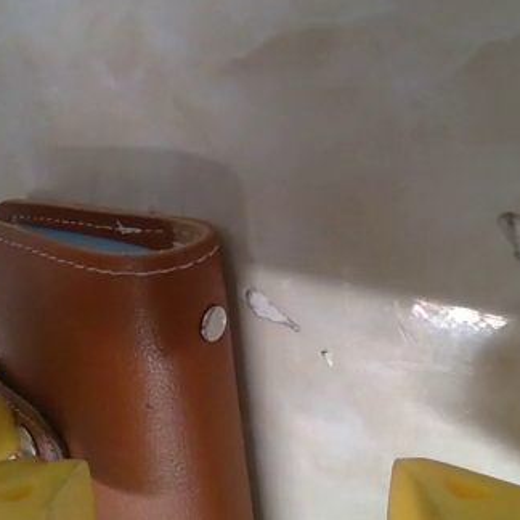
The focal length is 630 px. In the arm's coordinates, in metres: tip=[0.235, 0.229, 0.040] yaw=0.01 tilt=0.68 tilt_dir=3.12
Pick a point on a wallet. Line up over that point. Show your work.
Wallet: at (103, 300)
Where the gripper would land: (346, 389)
Offset right in the image ≈ -0.036 m
Offset up in the image ≈ 0.016 m
Image right, in the arm's axes = (cos(yaw), sin(yaw)) = (cos(0.01), sin(0.01)) = (1.000, 0.010)
Image up, in the arm's axes = (-sin(yaw), cos(yaw)) = (-0.010, 1.000)
Move = offset right × image right + offset up × image up = -0.036 × (1.000, 0.010) + 0.016 × (-0.010, 1.000) = (-0.036, 0.016) m
New position = tip + move = (0.235, 0.229) + (-0.036, 0.016) = (0.199, 0.245) m
Distance to move = √((-0.036)² + 0.016²) = 0.039 m
Lined up already (within 0.02 m)? 0.039 ≥ 0.02, so no
